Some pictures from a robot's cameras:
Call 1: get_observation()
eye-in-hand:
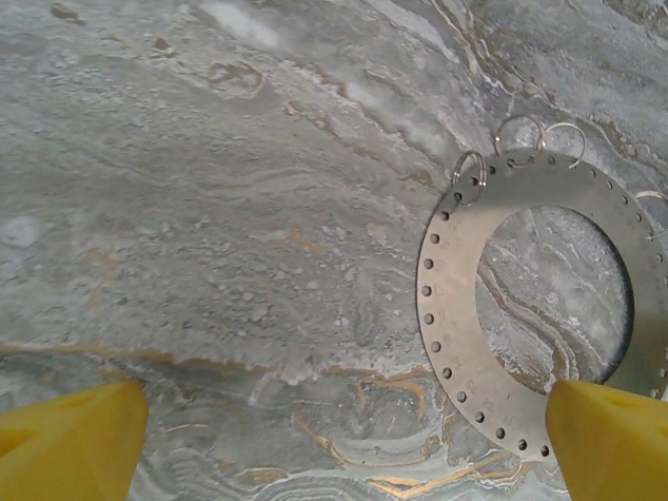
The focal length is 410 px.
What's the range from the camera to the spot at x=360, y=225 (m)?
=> The scene depth at the spot at x=360, y=225 is 0.169 meters.
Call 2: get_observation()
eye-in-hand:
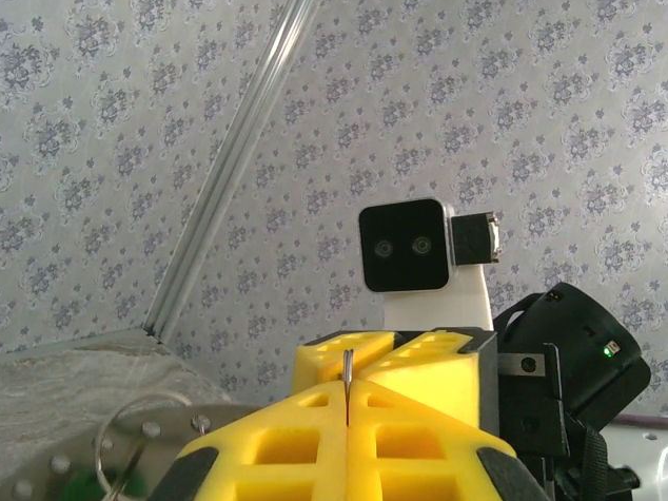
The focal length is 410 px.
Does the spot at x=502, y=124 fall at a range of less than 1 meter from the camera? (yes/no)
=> yes
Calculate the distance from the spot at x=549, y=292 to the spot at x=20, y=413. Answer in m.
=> Between the spot at x=549, y=292 and the spot at x=20, y=413, the distance is 0.563 meters.
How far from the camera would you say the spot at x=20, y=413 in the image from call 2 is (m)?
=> The distance from the camera to the spot at x=20, y=413 in the image from call 2 is 0.473 meters.
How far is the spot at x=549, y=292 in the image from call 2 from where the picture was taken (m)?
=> Seen from the camera, the spot at x=549, y=292 in the image from call 2 lies at a depth of 0.244 meters.
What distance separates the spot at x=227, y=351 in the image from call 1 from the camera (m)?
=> From where the picture was taken, the spot at x=227, y=351 in the image from call 1 is about 0.147 meters away.
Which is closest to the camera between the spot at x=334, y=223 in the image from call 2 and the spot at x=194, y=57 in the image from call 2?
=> Looking at the spot at x=334, y=223 in the image from call 2 and the spot at x=194, y=57 in the image from call 2, what sits nearer the lens is the spot at x=194, y=57 in the image from call 2.
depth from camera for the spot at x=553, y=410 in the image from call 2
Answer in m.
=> The distance from the camera to the spot at x=553, y=410 in the image from call 2 comes out to 0.151 meters.
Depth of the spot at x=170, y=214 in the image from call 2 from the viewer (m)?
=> Along the camera's viewing axis, the spot at x=170, y=214 in the image from call 2 is 0.742 meters out.
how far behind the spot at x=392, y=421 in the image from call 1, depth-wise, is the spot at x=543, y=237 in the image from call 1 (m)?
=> Behind the spot at x=392, y=421 in the image from call 1, at a greater camera distance, sits the spot at x=543, y=237 in the image from call 1, by 0.035 meters.
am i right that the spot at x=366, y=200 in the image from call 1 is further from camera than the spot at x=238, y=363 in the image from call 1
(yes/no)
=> yes
